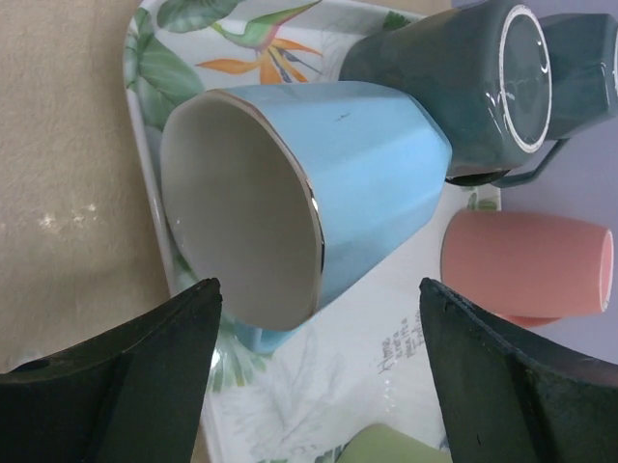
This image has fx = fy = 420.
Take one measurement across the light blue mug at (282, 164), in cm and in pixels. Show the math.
Actual size ≈ 7.2 cm
Edge pixels: (220, 89), (369, 269)
Apparent size = √((369 − 220)² + (269 − 89)²) = 234 px
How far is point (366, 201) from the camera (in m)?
0.13
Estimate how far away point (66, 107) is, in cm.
14.4
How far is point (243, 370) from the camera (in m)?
0.20
